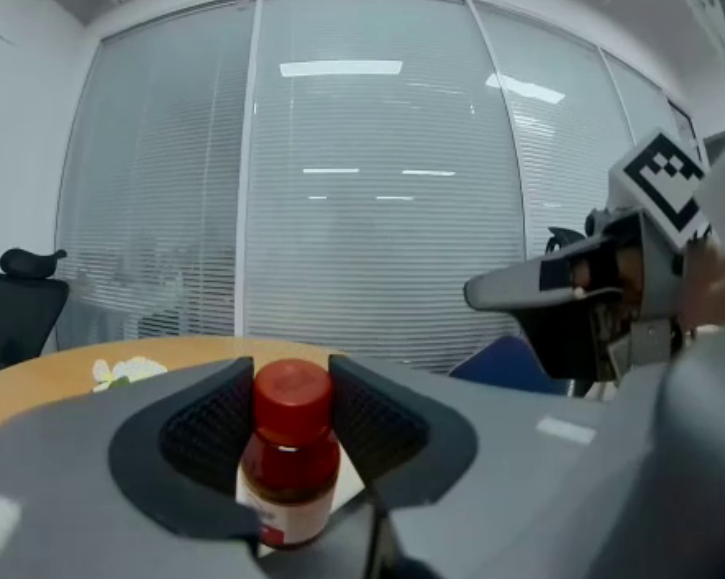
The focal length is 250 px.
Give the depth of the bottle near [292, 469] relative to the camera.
110 mm.
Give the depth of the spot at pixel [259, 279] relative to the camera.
828 mm.
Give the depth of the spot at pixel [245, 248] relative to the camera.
788 mm.
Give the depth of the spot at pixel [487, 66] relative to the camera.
856 mm.
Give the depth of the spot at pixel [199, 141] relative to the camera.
708 mm.
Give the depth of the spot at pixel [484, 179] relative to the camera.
912 mm.
